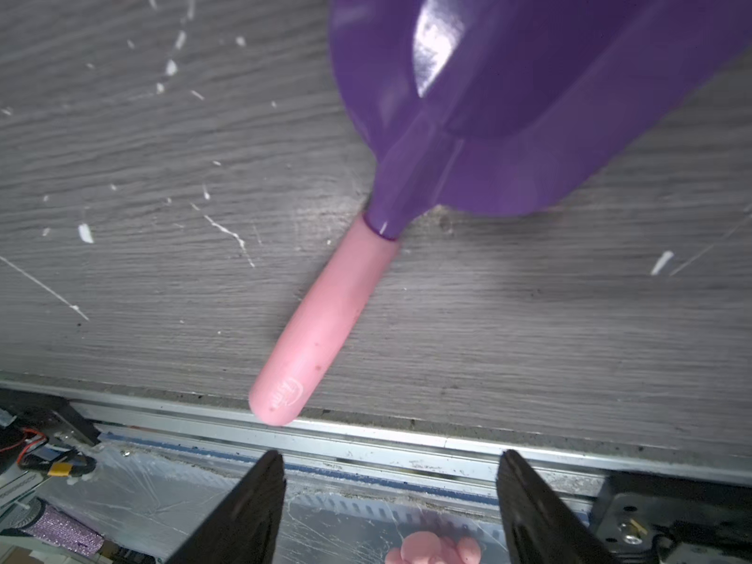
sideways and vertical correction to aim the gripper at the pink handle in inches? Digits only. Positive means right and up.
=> (-1.0, 1.1)
